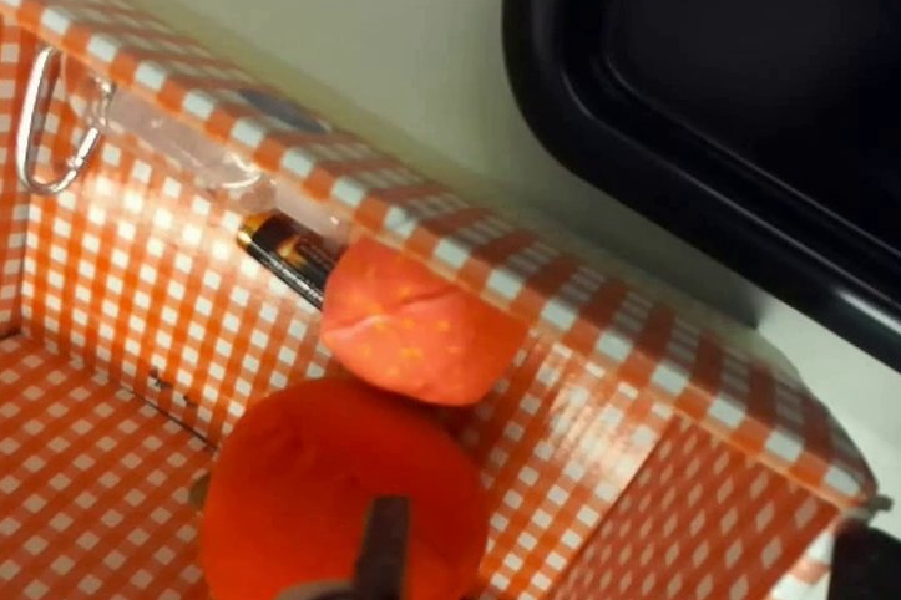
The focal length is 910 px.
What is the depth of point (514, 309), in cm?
15.6
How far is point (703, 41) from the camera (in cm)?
21.4
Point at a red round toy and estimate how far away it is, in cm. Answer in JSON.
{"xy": [342, 492], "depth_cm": 23.4}
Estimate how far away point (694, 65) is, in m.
0.22
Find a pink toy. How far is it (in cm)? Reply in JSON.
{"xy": [421, 324], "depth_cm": 21.6}
